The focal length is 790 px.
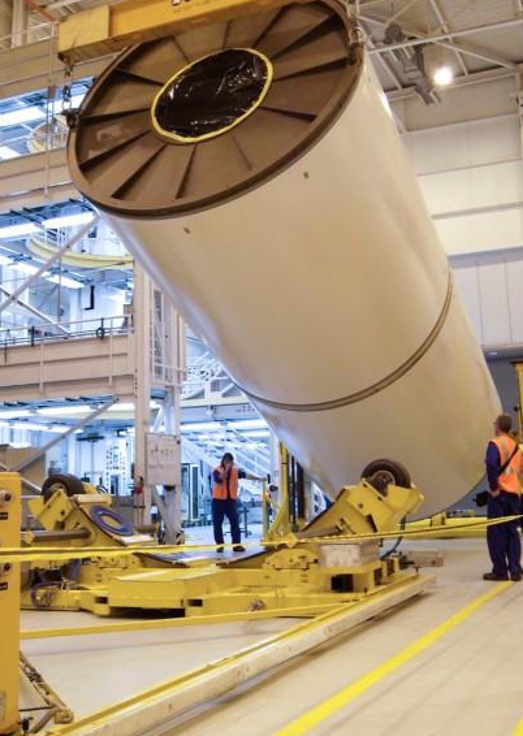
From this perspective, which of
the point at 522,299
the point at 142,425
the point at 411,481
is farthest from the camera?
the point at 522,299

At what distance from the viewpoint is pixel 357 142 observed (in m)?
4.18

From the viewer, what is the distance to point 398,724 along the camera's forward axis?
114 inches

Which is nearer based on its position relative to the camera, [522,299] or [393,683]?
[393,683]

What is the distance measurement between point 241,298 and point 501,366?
29.2 feet

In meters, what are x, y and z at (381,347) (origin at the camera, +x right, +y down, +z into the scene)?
(0.76, -0.13, 4.98)

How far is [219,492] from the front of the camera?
10.6m

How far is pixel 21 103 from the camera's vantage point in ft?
40.4

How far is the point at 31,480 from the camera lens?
1250 cm

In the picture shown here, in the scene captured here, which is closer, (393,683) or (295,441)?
(393,683)

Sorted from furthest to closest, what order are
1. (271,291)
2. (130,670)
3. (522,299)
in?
(522,299)
(271,291)
(130,670)

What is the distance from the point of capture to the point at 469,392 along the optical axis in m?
6.28

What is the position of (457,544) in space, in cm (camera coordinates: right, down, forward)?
(244, 219, 990)

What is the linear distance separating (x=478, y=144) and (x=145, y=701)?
15.8 m

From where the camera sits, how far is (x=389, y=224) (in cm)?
455

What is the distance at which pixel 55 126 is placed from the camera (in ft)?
43.8

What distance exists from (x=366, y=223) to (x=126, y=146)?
1.55m

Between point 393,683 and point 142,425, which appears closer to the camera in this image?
point 393,683

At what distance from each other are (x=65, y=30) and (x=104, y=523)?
11.8 ft

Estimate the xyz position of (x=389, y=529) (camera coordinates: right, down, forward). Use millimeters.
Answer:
(876, 1104, 5436)

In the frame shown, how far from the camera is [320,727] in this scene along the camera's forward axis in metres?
2.88

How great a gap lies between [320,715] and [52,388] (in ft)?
32.4

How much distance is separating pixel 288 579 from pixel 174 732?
2.54m
